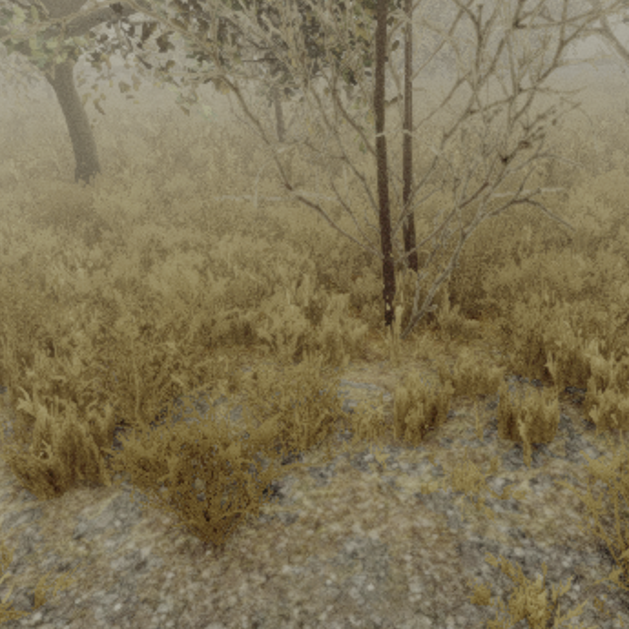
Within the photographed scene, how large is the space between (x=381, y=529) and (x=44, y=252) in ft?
13.8

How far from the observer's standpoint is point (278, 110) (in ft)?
27.2

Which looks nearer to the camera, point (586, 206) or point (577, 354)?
point (577, 354)

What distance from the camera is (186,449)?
2342mm

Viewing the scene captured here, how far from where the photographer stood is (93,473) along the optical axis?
303 cm

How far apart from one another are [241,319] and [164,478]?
2.32 meters

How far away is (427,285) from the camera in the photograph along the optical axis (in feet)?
15.4

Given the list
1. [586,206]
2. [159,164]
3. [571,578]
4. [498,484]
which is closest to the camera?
[571,578]

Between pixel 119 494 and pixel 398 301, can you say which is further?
pixel 398 301

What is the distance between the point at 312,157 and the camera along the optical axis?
27.9 feet

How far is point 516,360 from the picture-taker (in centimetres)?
380

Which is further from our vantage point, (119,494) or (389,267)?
(389,267)

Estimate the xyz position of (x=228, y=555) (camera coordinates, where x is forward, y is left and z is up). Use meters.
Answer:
(2.60, 0.36, -1.03)

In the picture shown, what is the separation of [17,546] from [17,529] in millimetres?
103

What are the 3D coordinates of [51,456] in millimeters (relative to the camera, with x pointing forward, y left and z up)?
(2873, 1238, -668)

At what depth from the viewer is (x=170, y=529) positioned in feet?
8.99

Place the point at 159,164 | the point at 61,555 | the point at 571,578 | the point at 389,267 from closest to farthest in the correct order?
the point at 571,578
the point at 61,555
the point at 389,267
the point at 159,164

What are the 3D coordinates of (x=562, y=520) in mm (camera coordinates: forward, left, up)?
(2682, -1145, -941)

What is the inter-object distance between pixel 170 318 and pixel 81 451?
0.95m

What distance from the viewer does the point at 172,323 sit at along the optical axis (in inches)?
150

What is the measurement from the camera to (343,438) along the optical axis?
10.7ft

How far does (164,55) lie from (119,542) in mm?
17739

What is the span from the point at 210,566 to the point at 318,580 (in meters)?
0.46
